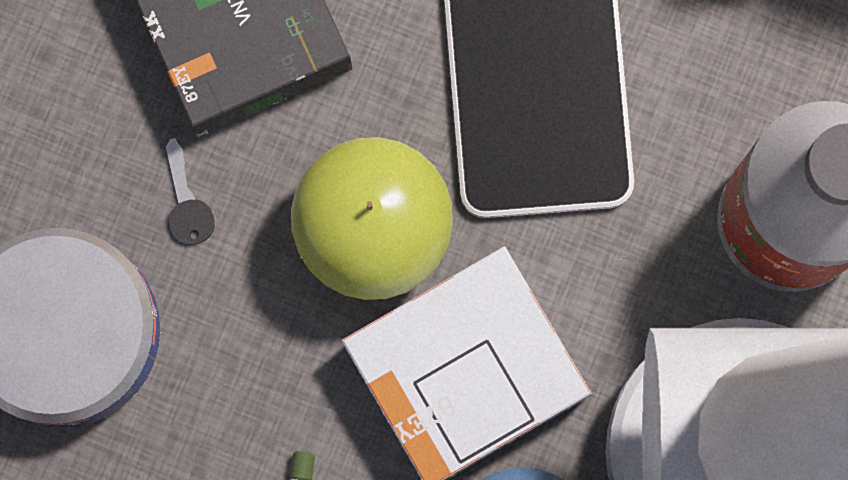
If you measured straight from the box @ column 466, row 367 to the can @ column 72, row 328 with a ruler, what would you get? 17.0 cm.
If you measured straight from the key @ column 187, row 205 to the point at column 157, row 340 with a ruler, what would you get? 6.3 cm.
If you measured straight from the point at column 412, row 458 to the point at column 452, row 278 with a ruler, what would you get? 8.0 cm.
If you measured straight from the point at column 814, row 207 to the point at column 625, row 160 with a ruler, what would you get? 14.3 cm.
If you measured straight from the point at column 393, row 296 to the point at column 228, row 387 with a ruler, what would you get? 8.7 cm.
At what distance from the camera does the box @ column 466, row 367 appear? 104.5 cm.
